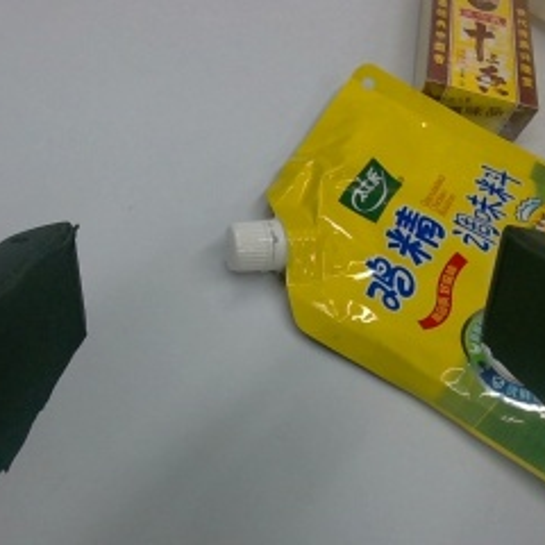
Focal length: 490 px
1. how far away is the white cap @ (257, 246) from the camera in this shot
0.191 m.
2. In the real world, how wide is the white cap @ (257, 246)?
0.023 m.
